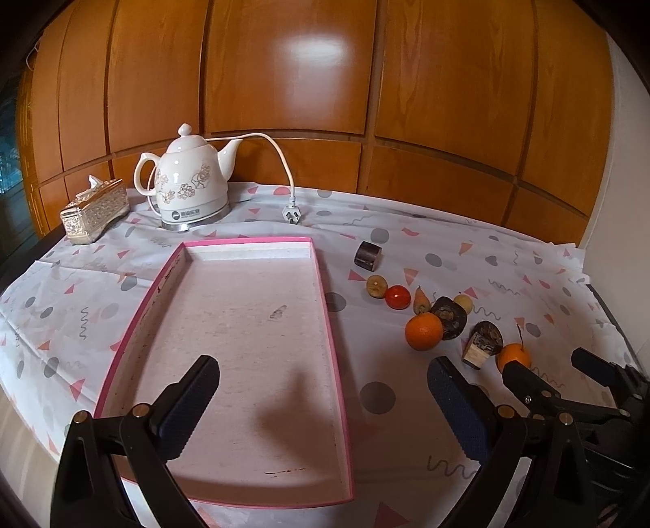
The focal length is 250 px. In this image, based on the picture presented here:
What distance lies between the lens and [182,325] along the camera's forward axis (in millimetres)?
226

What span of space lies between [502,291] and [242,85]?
64.7 centimetres

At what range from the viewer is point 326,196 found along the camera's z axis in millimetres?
492

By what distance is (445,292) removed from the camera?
0.319 meters

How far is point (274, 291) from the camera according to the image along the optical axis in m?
0.281

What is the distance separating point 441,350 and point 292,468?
0.185 meters

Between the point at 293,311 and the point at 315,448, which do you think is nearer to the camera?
the point at 315,448

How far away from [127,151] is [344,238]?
0.684m

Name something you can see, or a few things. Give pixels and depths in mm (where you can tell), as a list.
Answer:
- tomato (397, 296): 274 mm
- white floral kettle (191, 182): 363 mm
- pink-rimmed tray (329, 324)
- gold tissue box (96, 210)

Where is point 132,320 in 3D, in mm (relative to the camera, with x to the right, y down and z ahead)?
(-180, 35, 185)

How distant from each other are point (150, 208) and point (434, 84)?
69.7cm

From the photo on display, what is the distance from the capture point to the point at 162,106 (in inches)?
16.03

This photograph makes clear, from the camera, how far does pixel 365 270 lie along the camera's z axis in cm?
33.8

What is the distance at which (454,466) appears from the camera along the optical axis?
0.134 meters

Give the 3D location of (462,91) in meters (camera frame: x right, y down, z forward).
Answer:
(0.292, -0.399, 0.341)

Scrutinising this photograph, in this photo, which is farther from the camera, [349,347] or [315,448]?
[349,347]

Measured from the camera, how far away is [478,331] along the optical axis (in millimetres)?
236

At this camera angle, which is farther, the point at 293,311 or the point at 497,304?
the point at 497,304
